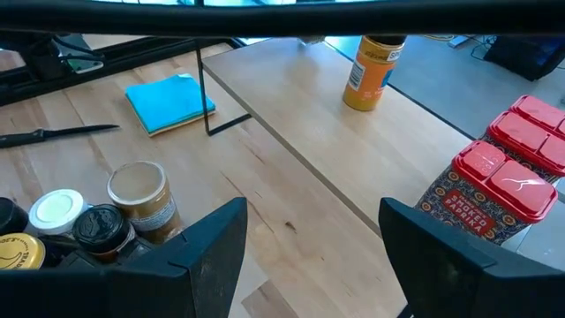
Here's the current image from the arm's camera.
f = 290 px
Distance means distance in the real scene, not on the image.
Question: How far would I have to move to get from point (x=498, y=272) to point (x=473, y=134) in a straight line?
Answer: Approx. 86 in

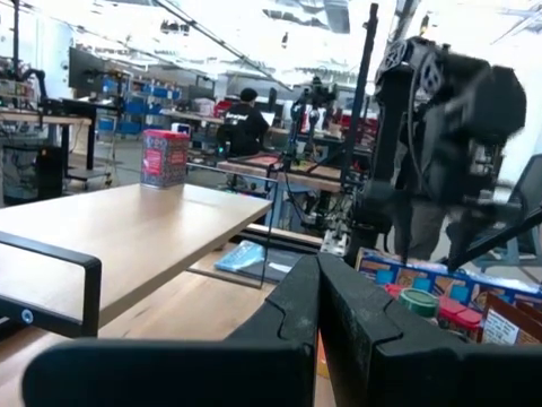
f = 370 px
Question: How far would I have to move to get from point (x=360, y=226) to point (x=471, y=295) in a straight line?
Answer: Approx. 9 in

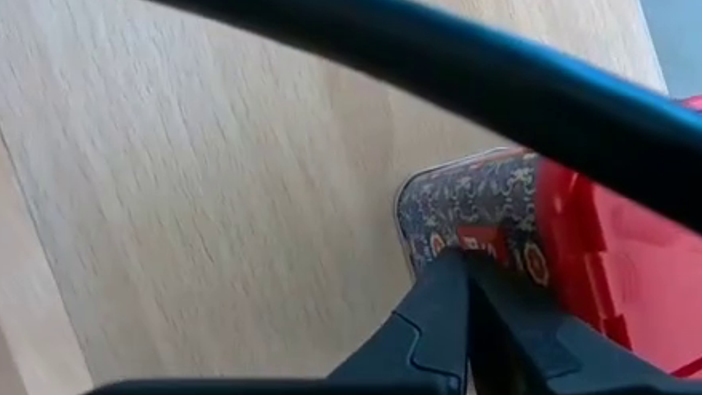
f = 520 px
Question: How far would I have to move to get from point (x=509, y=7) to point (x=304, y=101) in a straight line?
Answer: Approx. 3 in

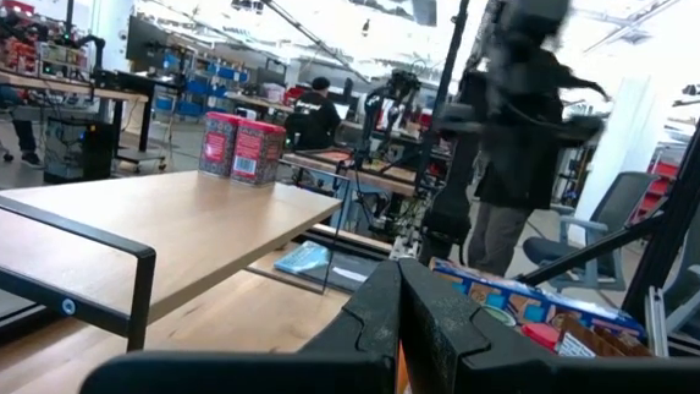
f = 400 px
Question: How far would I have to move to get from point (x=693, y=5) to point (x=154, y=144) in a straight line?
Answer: Approx. 205 in

